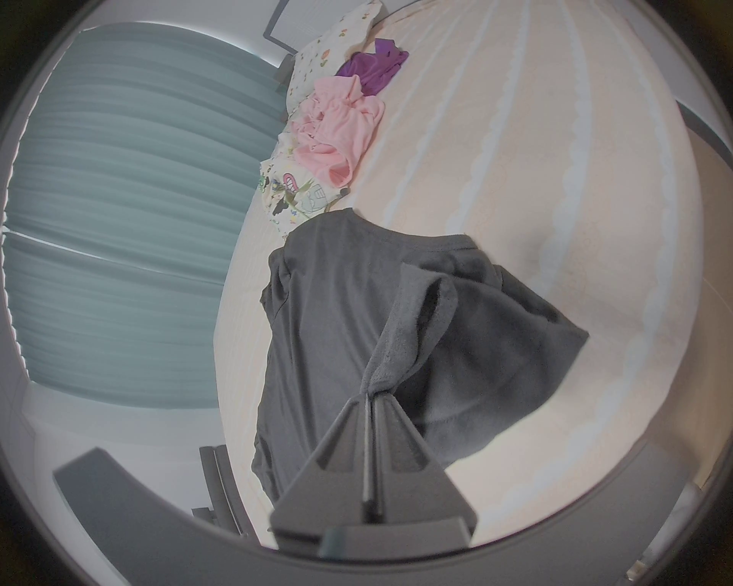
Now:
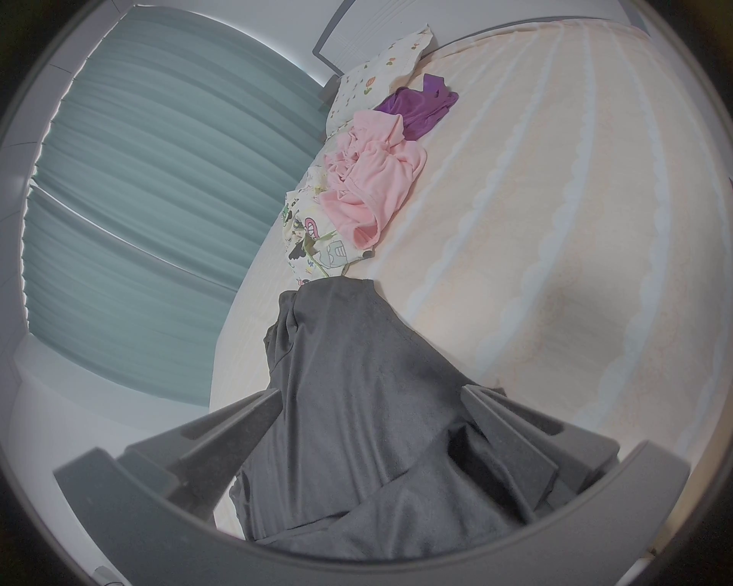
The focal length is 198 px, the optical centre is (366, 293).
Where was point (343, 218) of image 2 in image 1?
[318, 164]
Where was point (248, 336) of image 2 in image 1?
[243, 313]
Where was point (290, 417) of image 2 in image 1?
[297, 358]
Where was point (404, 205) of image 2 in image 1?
[370, 146]
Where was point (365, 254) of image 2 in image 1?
[342, 192]
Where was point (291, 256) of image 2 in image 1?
[275, 213]
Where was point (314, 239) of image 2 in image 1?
[294, 193]
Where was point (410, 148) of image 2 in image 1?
[370, 101]
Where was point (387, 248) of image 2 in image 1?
[360, 182]
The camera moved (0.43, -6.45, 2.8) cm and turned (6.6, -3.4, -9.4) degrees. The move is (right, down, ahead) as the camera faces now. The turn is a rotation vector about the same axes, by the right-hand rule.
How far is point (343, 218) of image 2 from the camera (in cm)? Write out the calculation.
Same point in image 1: (318, 164)
Lens distortion: too large to triangulate
Estimated depth: about 24.3 cm
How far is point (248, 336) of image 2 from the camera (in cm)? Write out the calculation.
Same point in image 1: (243, 313)
Lens distortion: too large to triangulate
Estimated depth: about 54.9 cm
